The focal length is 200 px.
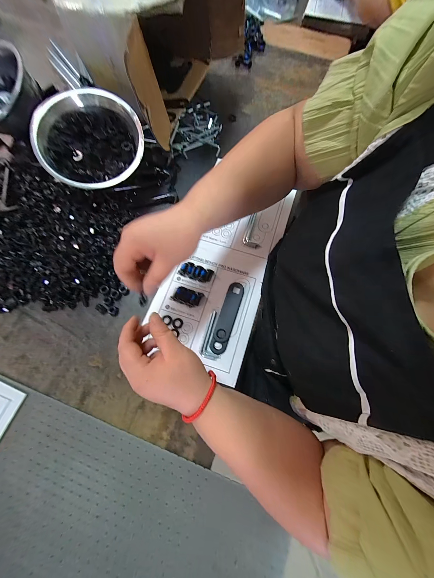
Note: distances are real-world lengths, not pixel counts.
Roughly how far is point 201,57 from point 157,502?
3.112 ft

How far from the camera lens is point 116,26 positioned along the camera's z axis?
0.32 m

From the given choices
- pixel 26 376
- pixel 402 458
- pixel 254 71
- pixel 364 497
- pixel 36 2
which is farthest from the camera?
pixel 36 2

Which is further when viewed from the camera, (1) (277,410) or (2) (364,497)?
(1) (277,410)

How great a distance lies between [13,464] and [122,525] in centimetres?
18.9

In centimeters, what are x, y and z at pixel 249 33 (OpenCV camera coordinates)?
(9.0, -70.7, 54.4)

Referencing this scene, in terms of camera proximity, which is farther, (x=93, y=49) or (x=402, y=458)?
(x=93, y=49)

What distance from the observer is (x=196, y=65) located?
52.2 centimetres

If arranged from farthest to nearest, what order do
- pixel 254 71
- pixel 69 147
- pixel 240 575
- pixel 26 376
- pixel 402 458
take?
pixel 254 71
pixel 69 147
pixel 26 376
pixel 240 575
pixel 402 458

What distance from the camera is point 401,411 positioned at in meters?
0.14

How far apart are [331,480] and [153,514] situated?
26.5 centimetres

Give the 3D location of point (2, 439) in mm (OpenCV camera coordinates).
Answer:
(-333, 234, 305)

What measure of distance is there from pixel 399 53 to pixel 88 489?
1.956ft

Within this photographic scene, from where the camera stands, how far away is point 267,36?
574mm

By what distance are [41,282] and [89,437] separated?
275mm

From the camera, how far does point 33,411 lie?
0.32 m

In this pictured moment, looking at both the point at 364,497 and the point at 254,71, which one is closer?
the point at 364,497

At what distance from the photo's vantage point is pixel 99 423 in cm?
31.7

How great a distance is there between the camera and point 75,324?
0.36 meters

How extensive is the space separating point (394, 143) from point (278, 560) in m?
0.52

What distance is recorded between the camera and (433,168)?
13.8 centimetres

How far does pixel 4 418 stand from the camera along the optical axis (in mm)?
312

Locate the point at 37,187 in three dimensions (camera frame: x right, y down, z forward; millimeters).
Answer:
(-382, -217, 419)
